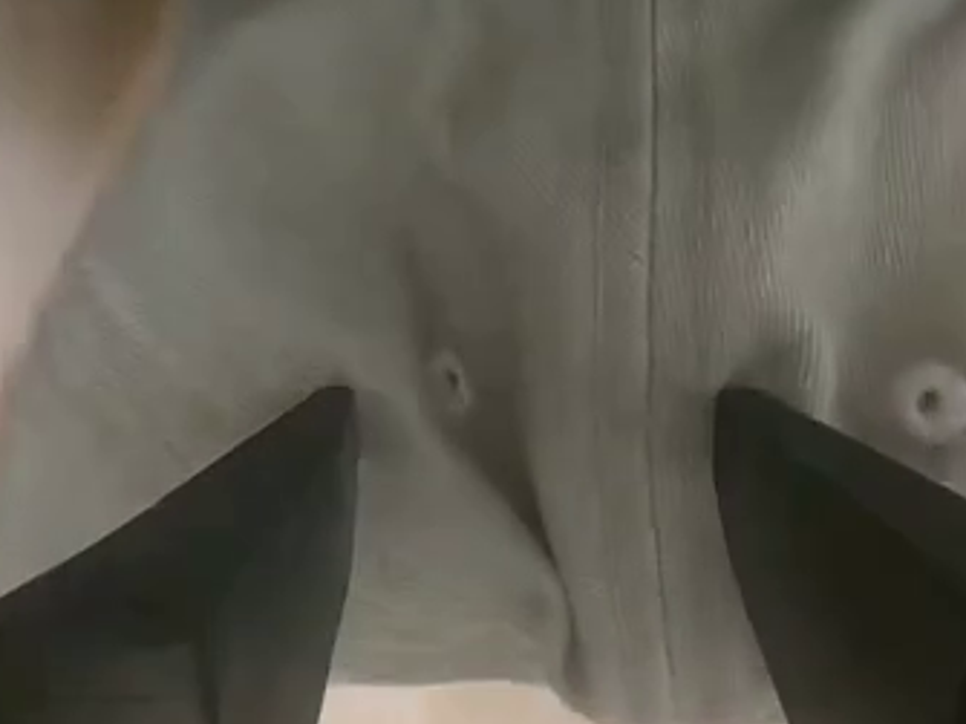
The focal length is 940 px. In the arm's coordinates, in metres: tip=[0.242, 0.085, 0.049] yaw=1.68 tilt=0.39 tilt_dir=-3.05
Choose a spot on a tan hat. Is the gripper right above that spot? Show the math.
Tan hat: at (696, 292)
Where the gripper would land: (530, 406)
Offset right in the picture: about 0.022 m
Offset up in the picture: about 0.016 m
Picture right, in the arm's axes = (cos(yaw), sin(yaw)) = (cos(1.68), sin(1.68)) = (-0.109, 0.994)
Picture up, in the arm's axes = (-sin(yaw), cos(yaw)) = (-0.994, -0.109)
Move = offset right * picture right + offset up * picture up = 0.022 * (-0.109, 0.994) + 0.016 * (-0.994, -0.109) = (-0.018, 0.020) m
New position = tip + move = (0.242, 0.085) + (-0.018, 0.020) = (0.224, 0.105) m
Length of the move = sqrt((-0.018)^2 + 0.020^2) = 0.027 m
Lined up (within 0.02 m)? 0.027 >= 0.02, so no
